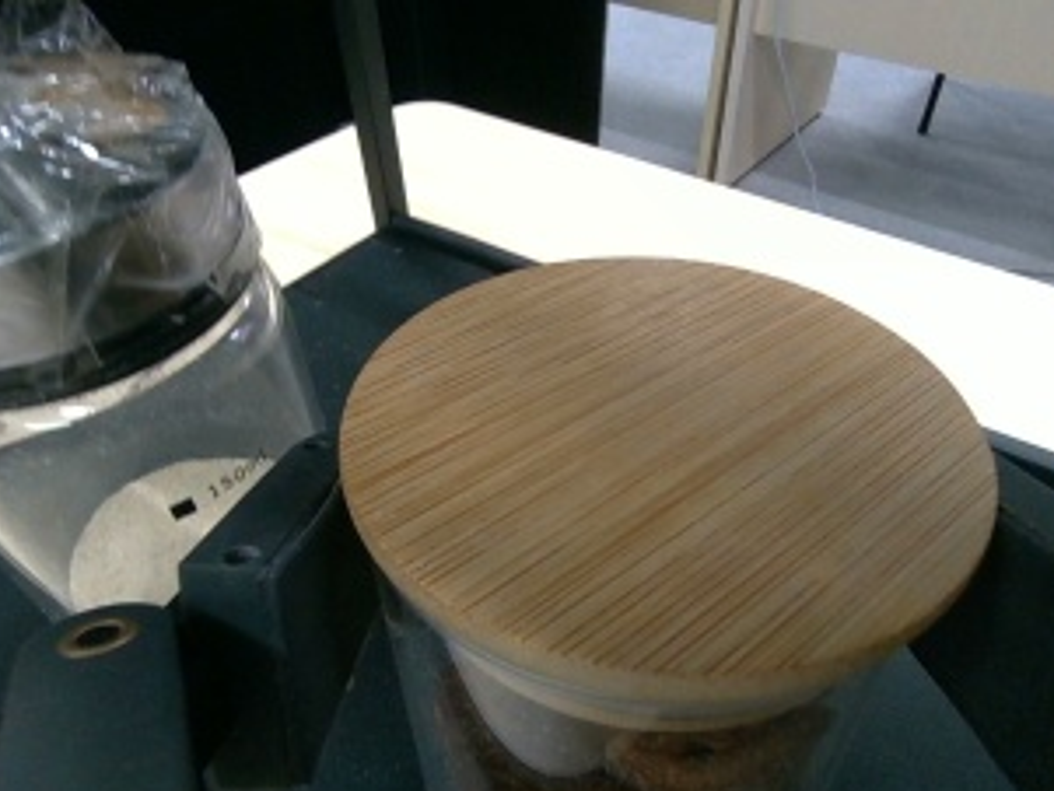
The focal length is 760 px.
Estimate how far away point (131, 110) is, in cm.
10.1
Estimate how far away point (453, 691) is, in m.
0.068
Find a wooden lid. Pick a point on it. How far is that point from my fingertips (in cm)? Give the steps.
Where the fingertips would meet: at (619, 465), depth ≈ 11.2 cm
Wooden lid: at (670, 484), depth ≈ 6.4 cm
Ahead = object depth − fingertip depth = 6.4 − 11.2 = -4.8 cm
Right of the fingertips ≈ 0.1 cm
Down from the fingertips ≈ -0.1 cm
Total distance = √(ahead² + right² + down²) = √((-4.8)² + 0.1² + (-0.1)²) = 4.8 cm
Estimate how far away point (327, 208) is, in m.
0.325
